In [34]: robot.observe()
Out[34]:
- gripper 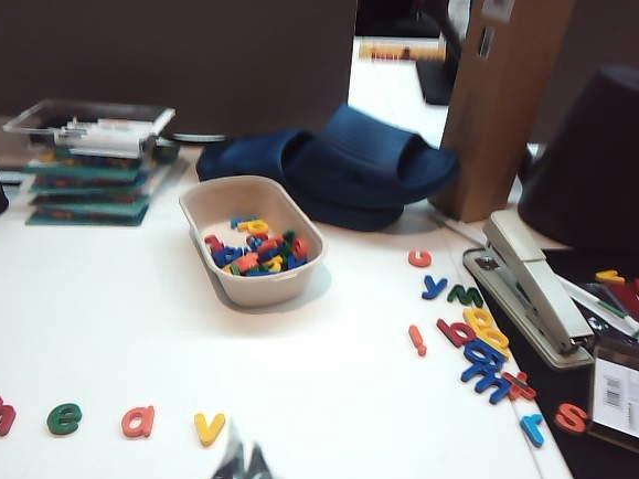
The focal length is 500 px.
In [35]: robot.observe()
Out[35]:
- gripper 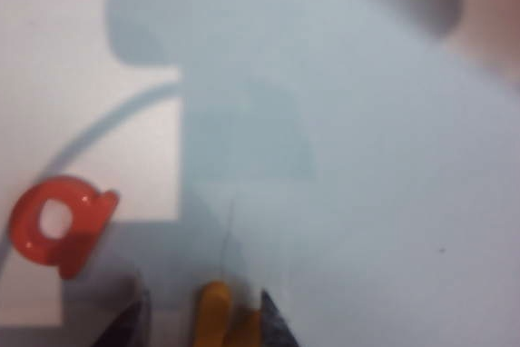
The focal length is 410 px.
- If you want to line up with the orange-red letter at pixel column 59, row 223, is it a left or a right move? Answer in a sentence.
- Relative to the end effector, the orange-red letter at pixel column 59, row 223 falls on the left.
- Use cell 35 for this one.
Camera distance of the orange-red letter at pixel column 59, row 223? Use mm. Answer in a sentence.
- The orange-red letter at pixel column 59, row 223 sits 105 mm from the camera.
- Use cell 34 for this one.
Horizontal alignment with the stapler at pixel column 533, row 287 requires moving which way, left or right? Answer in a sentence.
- With respect to the fingers, the stapler at pixel column 533, row 287 is located on the right.
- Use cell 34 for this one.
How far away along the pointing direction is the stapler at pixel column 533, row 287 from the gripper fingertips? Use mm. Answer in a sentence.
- The fingertips would draw level with the stapler at pixel column 533, row 287 after a forward move of 299 mm.
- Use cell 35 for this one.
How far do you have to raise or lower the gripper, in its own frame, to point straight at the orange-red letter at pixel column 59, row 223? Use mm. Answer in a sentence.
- To line the gripper up with the orange-red letter at pixel column 59, row 223 in its own frame, it must move 8 mm up.
